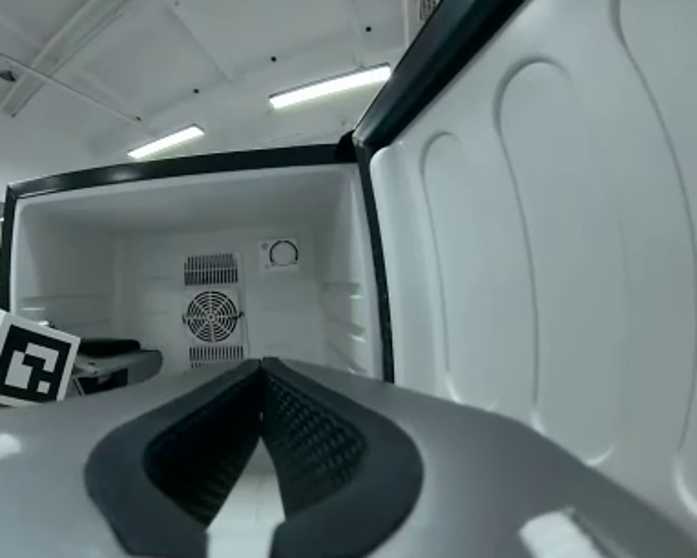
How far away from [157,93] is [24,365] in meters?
3.86

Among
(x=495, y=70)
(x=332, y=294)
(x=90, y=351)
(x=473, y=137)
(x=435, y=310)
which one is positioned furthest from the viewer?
(x=332, y=294)

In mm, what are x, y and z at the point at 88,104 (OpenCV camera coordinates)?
(-3160, -2126, 1979)

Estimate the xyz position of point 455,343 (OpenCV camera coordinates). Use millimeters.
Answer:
(60, 37, 162)

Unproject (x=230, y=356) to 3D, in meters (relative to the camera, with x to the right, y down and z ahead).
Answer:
(-0.178, 0.129, 0.411)

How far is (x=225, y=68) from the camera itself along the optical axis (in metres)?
2.34

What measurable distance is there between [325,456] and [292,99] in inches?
121.68

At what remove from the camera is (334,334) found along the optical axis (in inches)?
14.68

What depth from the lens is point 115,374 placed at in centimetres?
19.9

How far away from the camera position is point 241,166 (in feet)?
0.73

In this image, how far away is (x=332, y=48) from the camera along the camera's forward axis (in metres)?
2.48

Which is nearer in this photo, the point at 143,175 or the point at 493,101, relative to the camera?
the point at 493,101

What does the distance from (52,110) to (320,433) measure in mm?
4520

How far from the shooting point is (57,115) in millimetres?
1864

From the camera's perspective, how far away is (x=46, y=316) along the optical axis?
20.1cm

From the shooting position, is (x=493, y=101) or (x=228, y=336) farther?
(x=228, y=336)

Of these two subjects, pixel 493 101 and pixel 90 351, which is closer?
pixel 493 101

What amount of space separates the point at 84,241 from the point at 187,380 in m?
0.35

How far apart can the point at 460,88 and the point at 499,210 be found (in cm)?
6.0

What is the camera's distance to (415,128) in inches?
6.12

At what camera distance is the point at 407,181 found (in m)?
0.17

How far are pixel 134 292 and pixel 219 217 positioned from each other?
21.7cm

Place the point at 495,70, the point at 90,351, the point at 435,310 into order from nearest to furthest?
the point at 495,70 < the point at 435,310 < the point at 90,351
